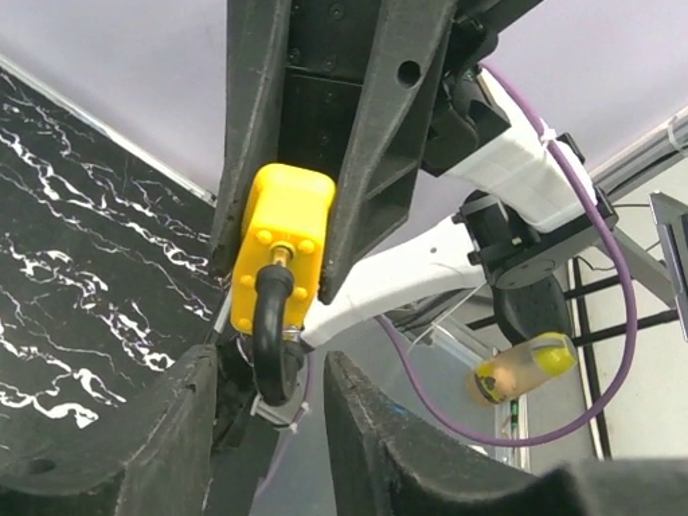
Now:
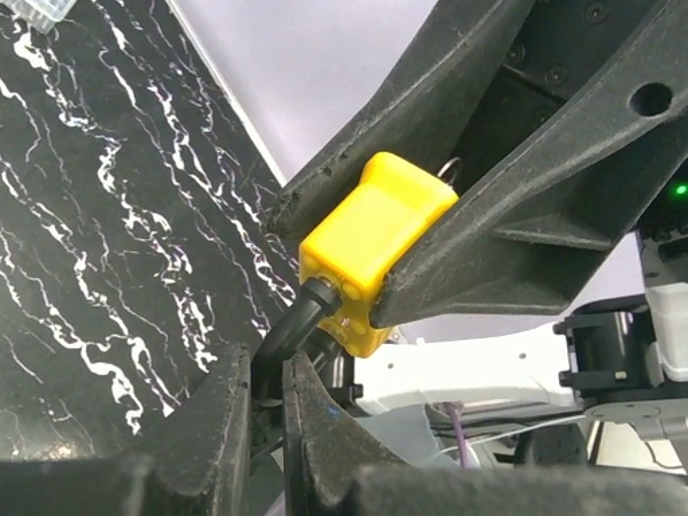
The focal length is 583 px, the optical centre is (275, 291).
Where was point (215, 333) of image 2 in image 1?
[154, 333]
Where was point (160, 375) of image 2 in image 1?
[118, 392]
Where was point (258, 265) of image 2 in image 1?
[170, 254]
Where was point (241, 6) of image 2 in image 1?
[45, 21]
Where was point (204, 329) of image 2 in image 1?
[143, 334]
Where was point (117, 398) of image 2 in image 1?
[85, 430]
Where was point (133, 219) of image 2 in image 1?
[31, 266]
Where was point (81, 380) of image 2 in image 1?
[44, 430]
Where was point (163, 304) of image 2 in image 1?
[93, 329]
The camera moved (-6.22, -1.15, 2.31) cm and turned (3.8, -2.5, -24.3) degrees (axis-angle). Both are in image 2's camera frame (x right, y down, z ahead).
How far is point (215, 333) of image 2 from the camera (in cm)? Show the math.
In image 1: (154, 333)
Lens distortion: small
Without the rotation = (154, 333) rotated by (-3.8, 2.5, 24.3) degrees = (165, 322)
Disparity in x = 165 - 215 = -50 px
Pixels from centre = 165 - 275 = -110 px
Depth = (focal length · move right - pixels from centre · move ahead) / disparity = (583 · (-6.22) - (-110) · 2.31) / (-50) = (-3626.26 - (-254.1)) / (-50) = -3372.16 / (-50) = 67.4 cm
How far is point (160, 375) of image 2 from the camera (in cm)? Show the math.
In image 1: (118, 392)
Lens distortion: small
Without the rotation = (118, 392) rotated by (-3.8, 2.5, 24.3) degrees = (107, 361)
Disparity in x = 107 - 160 = -53 px
Pixels from centre = 107 - 275 = -168 px
Depth = (focal length · move right - pixels from centre · move ahead) / disparity = (583 · (-6.22) - (-168) · 2.31) / (-53) = (-3626.26 - (-388.08)) / (-53) = -3238.18 / (-53) = 61.1 cm
